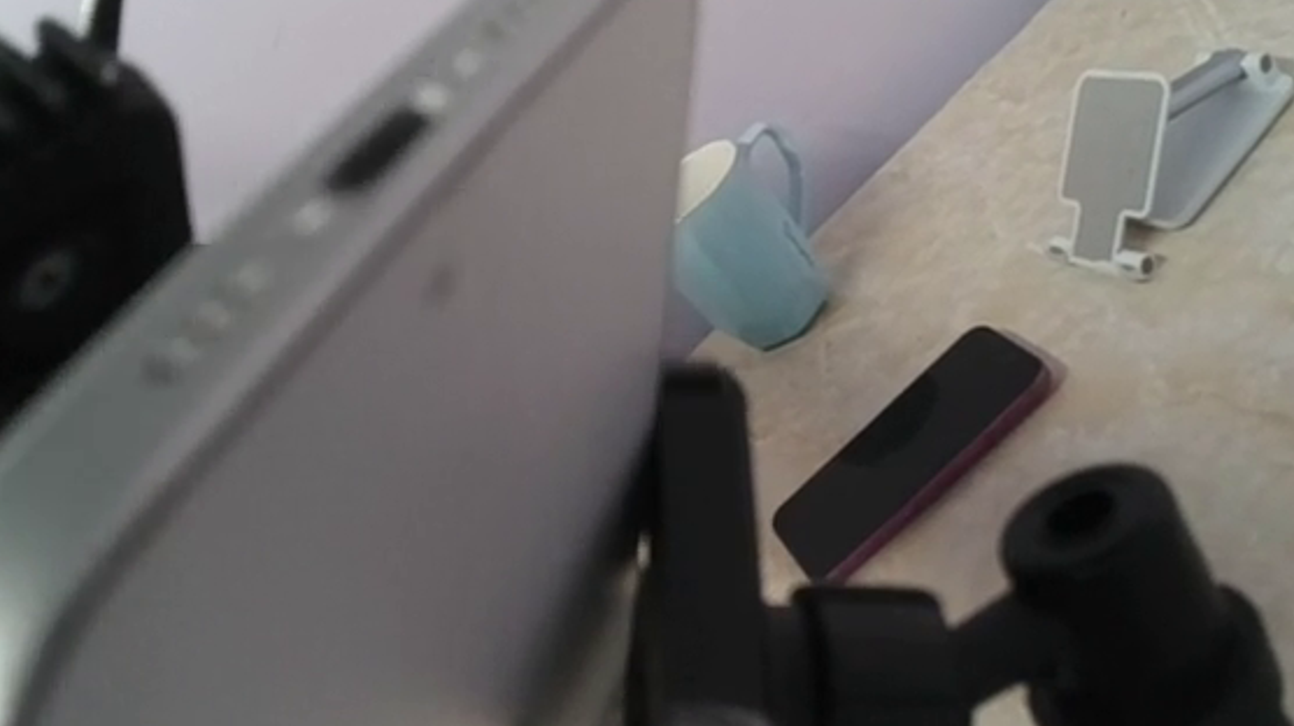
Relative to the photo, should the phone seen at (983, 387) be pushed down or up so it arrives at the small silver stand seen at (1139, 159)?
up
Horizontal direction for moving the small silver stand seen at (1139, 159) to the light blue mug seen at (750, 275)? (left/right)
left
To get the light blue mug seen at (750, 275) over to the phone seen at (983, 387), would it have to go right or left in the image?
right
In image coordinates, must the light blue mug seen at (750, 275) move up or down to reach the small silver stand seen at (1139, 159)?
up
